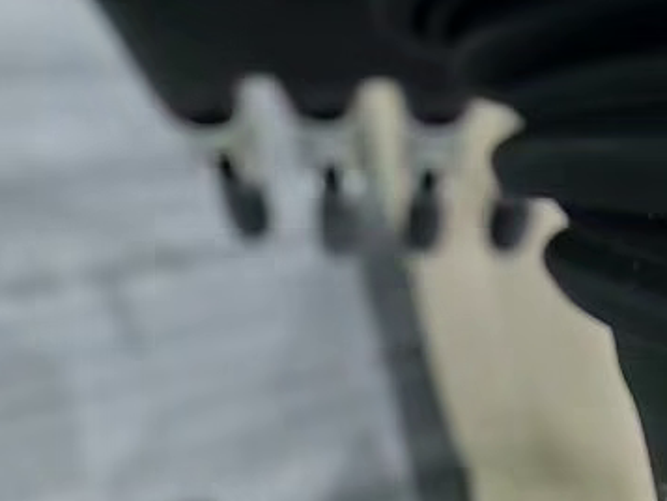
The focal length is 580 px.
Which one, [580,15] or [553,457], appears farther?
[553,457]

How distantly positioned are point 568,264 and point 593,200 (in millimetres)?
12

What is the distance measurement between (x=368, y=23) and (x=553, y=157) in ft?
0.113

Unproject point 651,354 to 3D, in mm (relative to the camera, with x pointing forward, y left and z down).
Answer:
(73, -43, 14)

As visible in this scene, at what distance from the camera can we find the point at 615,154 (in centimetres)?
6.1

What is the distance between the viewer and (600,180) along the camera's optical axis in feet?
0.208

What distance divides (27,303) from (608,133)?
1.957ft

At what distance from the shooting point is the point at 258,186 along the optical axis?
0.500 feet

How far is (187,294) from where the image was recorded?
586 millimetres

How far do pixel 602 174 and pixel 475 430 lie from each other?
449 millimetres

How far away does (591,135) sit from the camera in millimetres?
64

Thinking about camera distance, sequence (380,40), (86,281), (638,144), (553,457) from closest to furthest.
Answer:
(638,144) < (380,40) < (553,457) < (86,281)

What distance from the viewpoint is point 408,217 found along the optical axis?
7.16 inches

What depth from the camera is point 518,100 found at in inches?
2.89

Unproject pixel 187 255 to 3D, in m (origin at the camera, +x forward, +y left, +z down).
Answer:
(0.602, 0.140, 0.007)

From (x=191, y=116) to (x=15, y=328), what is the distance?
1.722ft

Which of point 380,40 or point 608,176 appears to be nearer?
point 608,176

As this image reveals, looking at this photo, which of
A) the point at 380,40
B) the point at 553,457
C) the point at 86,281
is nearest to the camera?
the point at 380,40

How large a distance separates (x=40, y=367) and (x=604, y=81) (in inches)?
22.76

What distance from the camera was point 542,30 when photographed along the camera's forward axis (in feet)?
0.214

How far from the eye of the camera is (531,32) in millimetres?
66

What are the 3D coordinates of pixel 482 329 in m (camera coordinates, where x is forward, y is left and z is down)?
(0.459, -0.121, 0.063)

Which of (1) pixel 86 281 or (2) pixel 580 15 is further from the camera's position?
(1) pixel 86 281
